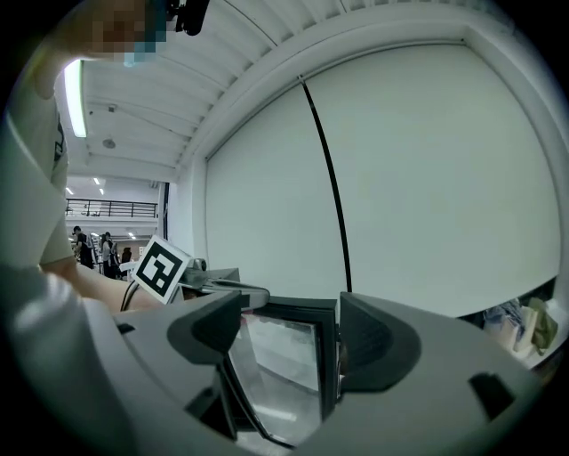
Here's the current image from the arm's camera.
distance from camera to the spot at pixel (364, 170) in m? Round it. Answer: 0.66 m
So how much further back is the spot at pixel (171, 152) than the spot at pixel (310, 168), then in m? Round it. Answer: 0.94 m
How far does the camera sit from the spot at pixel (284, 180) in m? Round it. Answer: 0.99 m
Estimate, in the real 3D scene, the distance from the spot at pixel (177, 240) to the spot at pixel (219, 180). I need it in m. Round it. Answer: 1.68 m
the depth at the spot at pixel (386, 128) in m? Round it. Answer: 0.57 m
depth check: the spot at pixel (219, 180) vs the spot at pixel (177, 240), which is farther Answer: the spot at pixel (177, 240)
